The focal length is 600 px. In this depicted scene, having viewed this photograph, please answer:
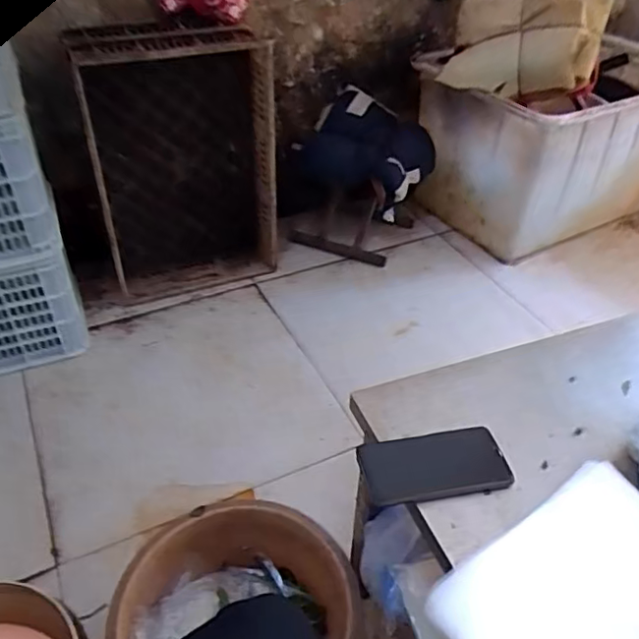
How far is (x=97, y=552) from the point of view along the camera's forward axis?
3.310ft

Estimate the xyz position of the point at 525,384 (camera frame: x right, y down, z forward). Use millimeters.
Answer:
(246, 78, 720)

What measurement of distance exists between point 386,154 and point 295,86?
0.938 ft

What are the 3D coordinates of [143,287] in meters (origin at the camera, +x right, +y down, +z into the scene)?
(-0.428, -0.077, 1.461)

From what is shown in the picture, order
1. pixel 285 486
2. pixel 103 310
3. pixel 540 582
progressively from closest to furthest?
pixel 540 582
pixel 285 486
pixel 103 310

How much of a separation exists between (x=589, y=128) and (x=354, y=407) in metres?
1.08

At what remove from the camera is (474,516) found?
595mm

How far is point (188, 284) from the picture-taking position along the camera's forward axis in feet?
4.84

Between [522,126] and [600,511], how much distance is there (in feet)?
3.55

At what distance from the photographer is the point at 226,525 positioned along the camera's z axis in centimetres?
92.4

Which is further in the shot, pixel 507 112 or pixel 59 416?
pixel 507 112

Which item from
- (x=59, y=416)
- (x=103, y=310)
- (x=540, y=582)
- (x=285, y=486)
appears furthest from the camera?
(x=103, y=310)

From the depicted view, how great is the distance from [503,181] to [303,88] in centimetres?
56.0

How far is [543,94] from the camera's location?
52.94 inches

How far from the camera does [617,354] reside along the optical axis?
775mm

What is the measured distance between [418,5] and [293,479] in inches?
47.60

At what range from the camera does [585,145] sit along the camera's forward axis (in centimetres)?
145.8

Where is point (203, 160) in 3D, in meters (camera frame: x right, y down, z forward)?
(-0.262, -0.360, 1.368)

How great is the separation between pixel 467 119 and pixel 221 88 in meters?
0.70

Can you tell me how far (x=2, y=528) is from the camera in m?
1.03

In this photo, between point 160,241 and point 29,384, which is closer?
point 29,384

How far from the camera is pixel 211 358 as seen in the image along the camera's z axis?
1.33 metres

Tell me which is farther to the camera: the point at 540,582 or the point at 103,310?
the point at 103,310
